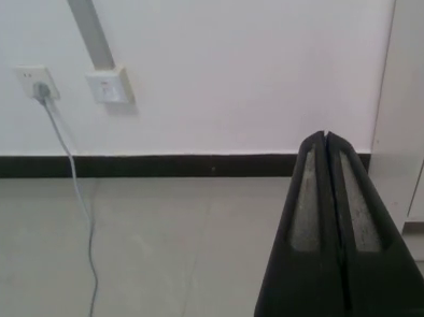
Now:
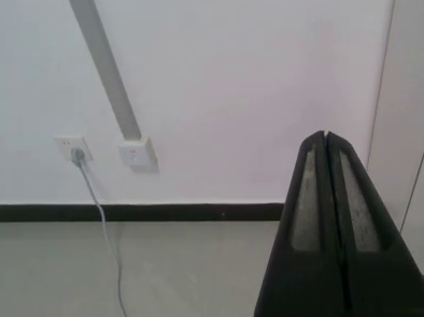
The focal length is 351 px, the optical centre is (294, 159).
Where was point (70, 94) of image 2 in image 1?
[28, 7]
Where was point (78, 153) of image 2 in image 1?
[41, 88]
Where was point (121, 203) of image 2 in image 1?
[95, 154]
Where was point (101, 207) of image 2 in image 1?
[73, 160]
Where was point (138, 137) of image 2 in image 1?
[110, 65]
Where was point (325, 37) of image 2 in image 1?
out of view
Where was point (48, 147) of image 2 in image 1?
[7, 81]
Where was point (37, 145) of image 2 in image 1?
out of view
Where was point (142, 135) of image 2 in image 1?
[116, 64]
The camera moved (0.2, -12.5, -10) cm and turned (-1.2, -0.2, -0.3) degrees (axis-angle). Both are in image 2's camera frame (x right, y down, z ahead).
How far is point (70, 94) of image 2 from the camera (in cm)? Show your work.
In image 1: (28, 7)
Lens distortion: small
Corrected for the turn = (28, 7) rotated by (1.2, 0.2, 0.3) degrees = (28, -3)
Disparity in y = -3 - 94 = -97 px
Pixels from centre = -3 - 159 = -162 px
Depth = (focal length × move down - pixels from centre × move ahead) / disparity = (351 × (-12.5) - (-162) × (-10)) / (-97) = (-4387.5 - 1620) / (-97) = -6007.5 / (-97) = 61.9 cm
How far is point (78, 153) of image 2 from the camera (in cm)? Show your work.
In image 1: (41, 88)
Lens distortion: small
Corrected for the turn = (41, 88) rotated by (1.2, 0.2, 0.3) degrees = (42, 79)
Disparity in y = 79 - 153 = -74 px
Pixels from centre = 79 - 159 = -80 px
Depth = (focal length × move down - pixels from centre × move ahead) / disparity = (351 × (-12.5) - (-80) × (-10)) / (-74) = (-4387.5 - 800) / (-74) = -5187.5 / (-74) = 70.1 cm
